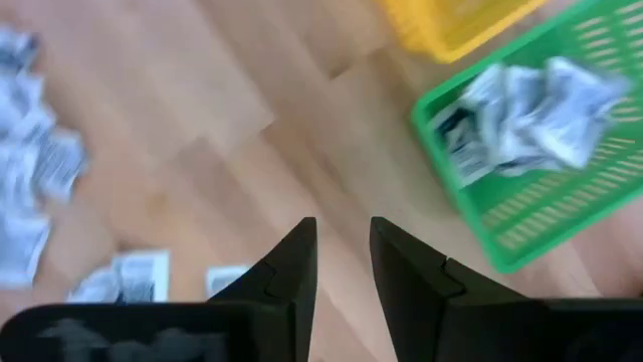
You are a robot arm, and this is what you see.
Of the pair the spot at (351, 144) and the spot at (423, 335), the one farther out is the spot at (351, 144).
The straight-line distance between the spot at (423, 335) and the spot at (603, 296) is twenty-nine centimetres.
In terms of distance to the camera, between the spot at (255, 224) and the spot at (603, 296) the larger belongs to the spot at (603, 296).
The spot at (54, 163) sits twenty centimetres from the camera.
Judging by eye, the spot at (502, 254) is twenty centimetres from the camera.
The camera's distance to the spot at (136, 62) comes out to twenty centimetres.
